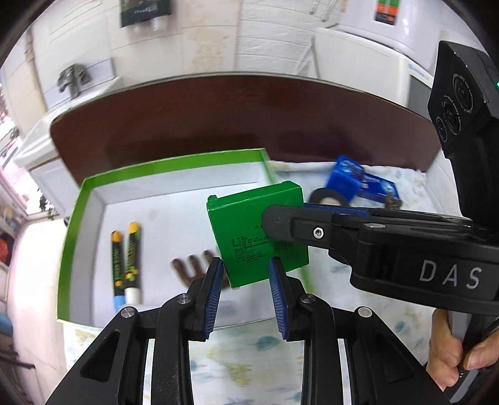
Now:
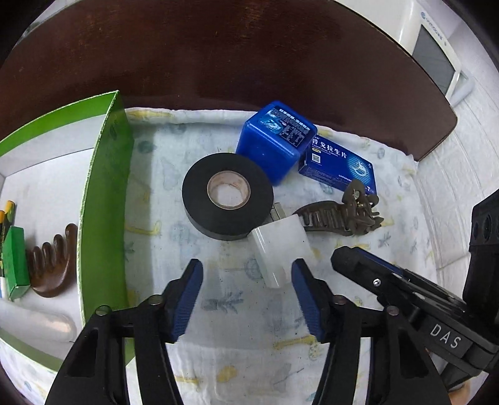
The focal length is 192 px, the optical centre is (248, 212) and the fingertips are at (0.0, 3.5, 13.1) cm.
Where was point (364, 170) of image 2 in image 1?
[390, 187]
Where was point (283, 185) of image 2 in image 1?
[352, 204]
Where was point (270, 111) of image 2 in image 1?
[342, 162]
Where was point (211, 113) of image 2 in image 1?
[309, 164]
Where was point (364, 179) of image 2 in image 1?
[391, 193]
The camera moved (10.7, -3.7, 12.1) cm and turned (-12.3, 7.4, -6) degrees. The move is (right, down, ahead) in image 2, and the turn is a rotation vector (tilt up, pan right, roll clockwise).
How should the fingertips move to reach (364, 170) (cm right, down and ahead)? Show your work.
Match in image 1: (390, 187)
Lens distortion: too large to triangulate
Estimated depth ~ 20.6 cm
Right of the camera ~ 14.6 cm
Down from the camera ~ -5.4 cm
From the fingertips = (right, down, depth) - fingertips = (14.6, -5.4, 20.6) - (0.0, 3.5, 13.1) = (14.6, -8.9, 7.5) cm
Between the fingers? no
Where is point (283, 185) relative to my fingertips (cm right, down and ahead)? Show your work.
Match in image 1: (352, 204)
Lens distortion: too large to triangulate
Estimated depth ~ 18.7 cm
Right of the camera = (x - centre x) * depth / focal length = (283 - 248) * 18.7 / 192 = 3.4 cm
Down from the camera = (y - centre y) * depth / focal length = (185 - 212) * 18.7 / 192 = -2.6 cm
From the fingertips = (right, down, depth) - fingertips = (3.4, -2.6, 18.7) - (0.0, 3.5, 13.1) = (3.4, -6.1, 5.6) cm
Between the fingers? no
